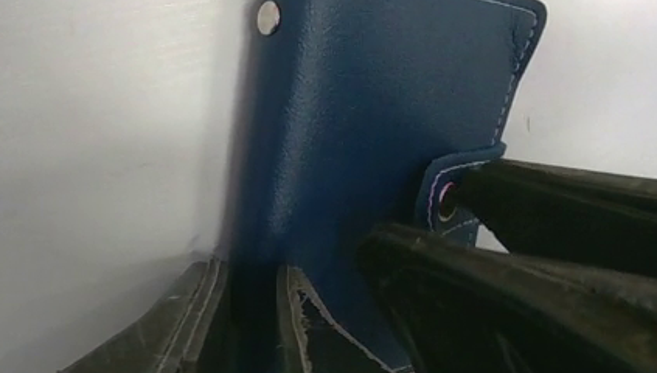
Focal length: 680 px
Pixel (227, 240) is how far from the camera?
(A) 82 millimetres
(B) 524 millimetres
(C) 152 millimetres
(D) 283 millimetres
C
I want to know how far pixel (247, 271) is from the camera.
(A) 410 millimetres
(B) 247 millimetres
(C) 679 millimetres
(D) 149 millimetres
D
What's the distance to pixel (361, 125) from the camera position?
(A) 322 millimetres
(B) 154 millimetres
B
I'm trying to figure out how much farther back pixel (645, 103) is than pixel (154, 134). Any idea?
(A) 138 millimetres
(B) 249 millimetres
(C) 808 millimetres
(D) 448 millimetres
A
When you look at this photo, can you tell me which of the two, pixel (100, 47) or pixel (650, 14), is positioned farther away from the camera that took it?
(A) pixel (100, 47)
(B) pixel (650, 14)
B
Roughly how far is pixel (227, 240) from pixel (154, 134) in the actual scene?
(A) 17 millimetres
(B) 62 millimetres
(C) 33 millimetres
C
